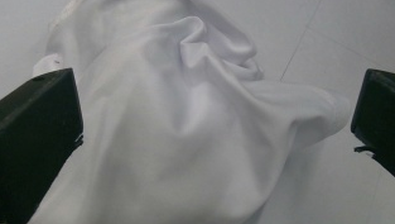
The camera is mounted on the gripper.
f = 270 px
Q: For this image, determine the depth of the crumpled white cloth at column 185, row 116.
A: Approximately 12.8 cm.
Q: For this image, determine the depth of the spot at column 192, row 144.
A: Approximately 12.5 cm.
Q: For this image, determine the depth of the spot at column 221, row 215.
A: Approximately 12.7 cm.
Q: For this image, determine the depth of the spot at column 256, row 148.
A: Approximately 12.8 cm.
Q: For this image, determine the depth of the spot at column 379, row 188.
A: Approximately 19.2 cm.
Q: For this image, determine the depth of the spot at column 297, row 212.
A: Approximately 18.0 cm.
